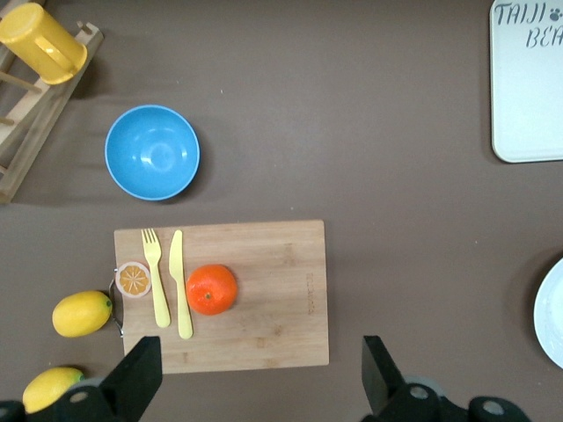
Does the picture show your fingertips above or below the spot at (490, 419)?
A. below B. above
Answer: B
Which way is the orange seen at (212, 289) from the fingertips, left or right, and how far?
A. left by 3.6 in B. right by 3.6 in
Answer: A
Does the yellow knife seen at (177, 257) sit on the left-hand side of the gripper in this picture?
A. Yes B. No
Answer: A
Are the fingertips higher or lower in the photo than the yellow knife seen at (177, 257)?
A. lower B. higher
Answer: A
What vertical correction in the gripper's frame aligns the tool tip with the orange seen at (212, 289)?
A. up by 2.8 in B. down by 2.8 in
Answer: B
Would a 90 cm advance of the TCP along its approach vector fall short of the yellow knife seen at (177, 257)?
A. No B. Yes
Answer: A
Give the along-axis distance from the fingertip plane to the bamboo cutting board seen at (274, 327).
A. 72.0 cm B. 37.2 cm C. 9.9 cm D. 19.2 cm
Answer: B
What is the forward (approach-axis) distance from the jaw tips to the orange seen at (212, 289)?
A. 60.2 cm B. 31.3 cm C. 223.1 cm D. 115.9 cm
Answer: B
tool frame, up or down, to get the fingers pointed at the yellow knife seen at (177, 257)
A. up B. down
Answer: B
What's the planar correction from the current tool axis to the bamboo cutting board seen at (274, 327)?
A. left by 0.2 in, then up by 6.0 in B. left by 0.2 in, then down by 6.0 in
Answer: B
